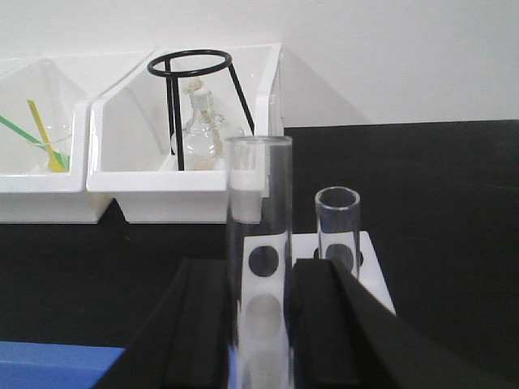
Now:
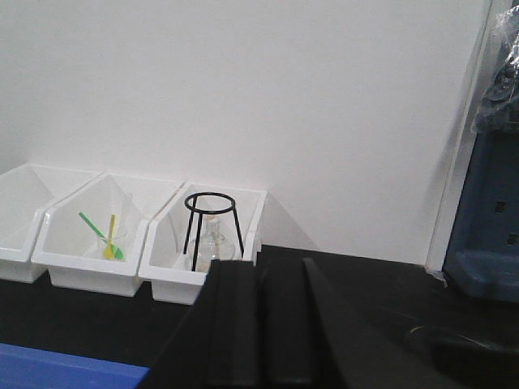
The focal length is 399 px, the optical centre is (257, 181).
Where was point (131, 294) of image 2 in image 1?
[93, 220]
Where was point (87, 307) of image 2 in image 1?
[25, 249]
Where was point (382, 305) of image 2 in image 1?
[488, 182]
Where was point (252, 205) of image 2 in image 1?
[260, 64]
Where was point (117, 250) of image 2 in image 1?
[66, 158]
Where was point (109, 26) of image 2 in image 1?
out of view
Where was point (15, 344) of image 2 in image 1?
out of view
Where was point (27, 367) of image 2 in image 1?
out of view
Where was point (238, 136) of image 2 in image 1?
out of view
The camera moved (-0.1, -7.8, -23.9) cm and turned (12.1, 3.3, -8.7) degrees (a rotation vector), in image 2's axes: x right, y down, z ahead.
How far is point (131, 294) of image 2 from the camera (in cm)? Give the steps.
Same point in image 1: (93, 220)
Lens distortion: small
With the camera's turn undone = (93, 220) rotated by (-12.1, -3.3, 8.7) degrees = (48, 281)
Disparity in x = 48 − 131 = -83 px
Pixels from centre = 48 − 257 = -209 px
Depth = (focal length × move right − pixels from centre × move ahead) / disparity = (399 × (-0.1) − (-209) × (-23.9)) / (-83) = (-39.9 − 4995.1) / (-83) = -5035 / (-83) = 60.7 cm
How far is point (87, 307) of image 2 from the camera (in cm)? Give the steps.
Same point in image 1: (25, 249)
Lens distortion: small
With the camera's turn undone = (25, 249) rotated by (-12.1, -3.3, 8.7) degrees = (-35, 302)
Disparity in x = -35 − 87 = -122 px
Pixels from centre = -35 − 257 = -292 px
Depth = (focal length × move right − pixels from centre × move ahead) / disparity = (399 × (-0.1) − (-292) × (-23.9)) / (-122) = (-39.9 − 6978.8) / (-122) = -7018.7 / (-122) = 57.5 cm
